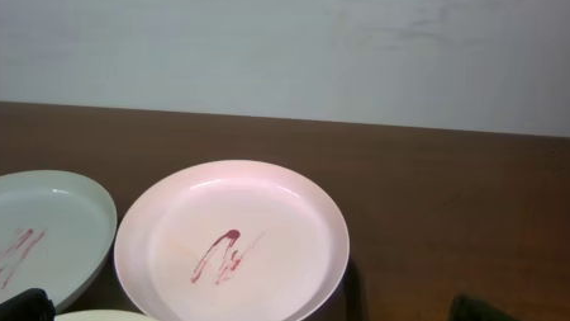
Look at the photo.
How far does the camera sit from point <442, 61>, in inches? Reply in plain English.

Point <442, 61> has a depth from the camera of 23 inches.

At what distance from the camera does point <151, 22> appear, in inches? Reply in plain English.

The distance from the camera to point <151, 22> is 23 inches.

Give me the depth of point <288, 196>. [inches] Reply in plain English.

Point <288, 196> has a depth from the camera of 15 inches.

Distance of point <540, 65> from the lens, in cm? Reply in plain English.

The depth of point <540, 65> is 58 centimeters.

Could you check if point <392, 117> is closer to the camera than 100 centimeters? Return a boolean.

True

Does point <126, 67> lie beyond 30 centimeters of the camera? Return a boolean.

True

